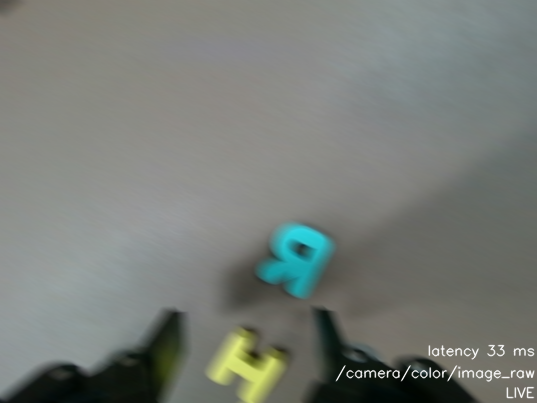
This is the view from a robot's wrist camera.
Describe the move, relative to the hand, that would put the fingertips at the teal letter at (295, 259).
right: 2.4 cm, up: 3.1 cm, forward: 0.3 cm
